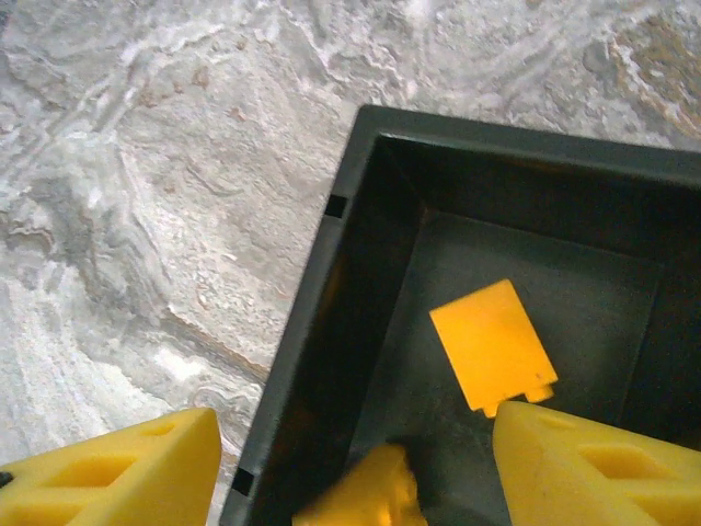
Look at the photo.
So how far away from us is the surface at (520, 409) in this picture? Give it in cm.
approx. 8.4 centimetres
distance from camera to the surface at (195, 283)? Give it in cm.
approx. 24.7 centimetres
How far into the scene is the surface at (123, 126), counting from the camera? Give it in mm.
approx. 291 millimetres
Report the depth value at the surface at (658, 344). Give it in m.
approx. 0.147 metres
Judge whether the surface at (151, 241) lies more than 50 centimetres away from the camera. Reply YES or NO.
NO
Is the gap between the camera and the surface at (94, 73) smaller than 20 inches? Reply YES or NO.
YES
